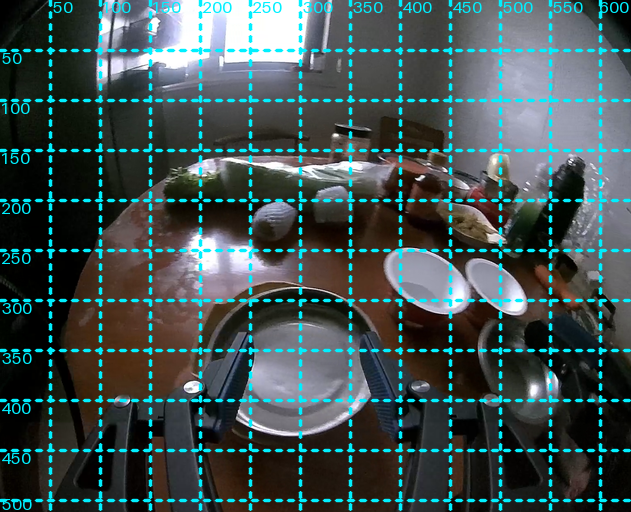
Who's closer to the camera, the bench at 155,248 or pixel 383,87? The bench at 155,248, I think.
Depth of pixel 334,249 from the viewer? It's about 37.9 centimetres away.
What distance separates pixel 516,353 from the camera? I'd say 23.4 centimetres.
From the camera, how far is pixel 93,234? Pixel 93,234 sits about 66.5 centimetres away.
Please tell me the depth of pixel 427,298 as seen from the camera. 31.1 centimetres, roughly.
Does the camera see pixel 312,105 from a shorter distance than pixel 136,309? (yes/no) no
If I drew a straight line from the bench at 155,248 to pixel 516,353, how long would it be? They're about 53.7 centimetres apart.
